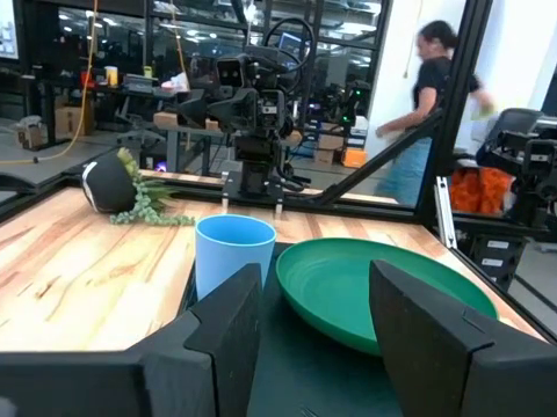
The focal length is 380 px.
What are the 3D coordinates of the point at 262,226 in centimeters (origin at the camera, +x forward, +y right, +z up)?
(40.3, -1.7, -1.9)

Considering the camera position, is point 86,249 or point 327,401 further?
point 86,249

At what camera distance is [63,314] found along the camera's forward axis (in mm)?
381

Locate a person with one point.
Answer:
(426, 105)

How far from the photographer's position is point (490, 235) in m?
0.80

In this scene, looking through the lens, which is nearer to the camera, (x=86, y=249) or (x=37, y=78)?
(x=86, y=249)

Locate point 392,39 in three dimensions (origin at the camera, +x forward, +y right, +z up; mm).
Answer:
(4213, 1281, 1892)

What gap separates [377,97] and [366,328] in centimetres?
438.2

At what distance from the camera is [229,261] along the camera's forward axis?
355mm

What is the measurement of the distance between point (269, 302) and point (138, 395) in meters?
0.42

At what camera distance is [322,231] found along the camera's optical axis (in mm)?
692

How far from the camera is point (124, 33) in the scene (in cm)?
355.6

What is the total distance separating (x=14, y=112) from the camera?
3766 mm

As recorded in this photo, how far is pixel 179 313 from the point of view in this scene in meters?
0.40

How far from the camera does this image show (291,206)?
0.77 metres

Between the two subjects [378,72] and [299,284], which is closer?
[299,284]

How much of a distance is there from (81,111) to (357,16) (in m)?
3.07

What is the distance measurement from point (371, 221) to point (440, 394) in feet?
2.40
